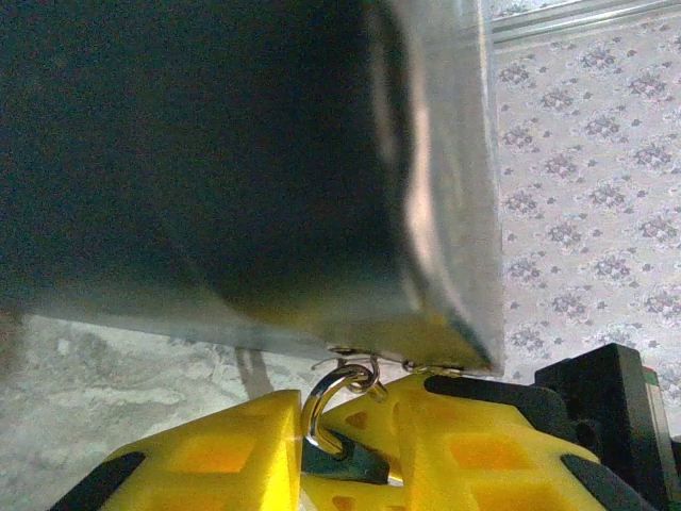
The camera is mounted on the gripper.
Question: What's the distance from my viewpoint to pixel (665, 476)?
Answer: 0.108 metres

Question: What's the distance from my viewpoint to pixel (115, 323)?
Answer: 0.084 metres

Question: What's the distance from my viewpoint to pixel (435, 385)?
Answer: 0.119 metres

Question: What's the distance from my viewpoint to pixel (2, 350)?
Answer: 0.069 metres

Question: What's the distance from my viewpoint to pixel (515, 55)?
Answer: 0.737 metres

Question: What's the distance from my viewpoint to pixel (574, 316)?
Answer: 0.669 metres

